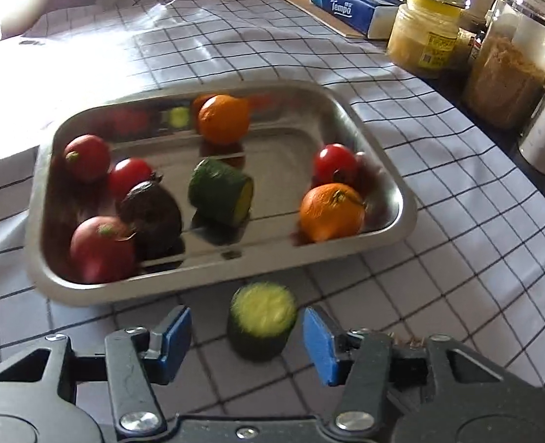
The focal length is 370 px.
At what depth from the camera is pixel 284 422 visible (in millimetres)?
60

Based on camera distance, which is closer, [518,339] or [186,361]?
[186,361]

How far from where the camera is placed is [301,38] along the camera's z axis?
424 mm

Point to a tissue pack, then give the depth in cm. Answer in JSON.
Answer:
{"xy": [349, 5], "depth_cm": 47.7}

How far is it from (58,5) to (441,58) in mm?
682

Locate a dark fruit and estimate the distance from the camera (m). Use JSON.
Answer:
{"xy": [153, 216], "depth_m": 0.210}

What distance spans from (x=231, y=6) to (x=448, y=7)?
32.3 cm

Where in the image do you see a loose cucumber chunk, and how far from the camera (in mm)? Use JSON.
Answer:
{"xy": [263, 321], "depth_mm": 169}

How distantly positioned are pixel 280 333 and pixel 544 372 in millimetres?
208

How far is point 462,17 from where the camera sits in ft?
1.349

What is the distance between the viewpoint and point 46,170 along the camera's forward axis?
0.698 feet

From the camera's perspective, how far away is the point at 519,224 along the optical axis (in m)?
0.285

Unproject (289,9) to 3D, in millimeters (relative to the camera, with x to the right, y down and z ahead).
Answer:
(32, -346, 524)

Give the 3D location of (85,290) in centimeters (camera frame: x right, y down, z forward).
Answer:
(-9.4, 3.5, 16.5)

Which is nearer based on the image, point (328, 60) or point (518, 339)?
point (518, 339)

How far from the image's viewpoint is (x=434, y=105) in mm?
383

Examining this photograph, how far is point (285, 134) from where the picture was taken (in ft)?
1.006

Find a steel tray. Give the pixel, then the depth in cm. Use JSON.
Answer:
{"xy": [402, 223], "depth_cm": 22.3}

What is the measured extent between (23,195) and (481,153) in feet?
1.418

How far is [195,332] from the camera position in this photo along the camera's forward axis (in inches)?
7.64

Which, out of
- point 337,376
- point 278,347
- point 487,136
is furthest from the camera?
point 487,136
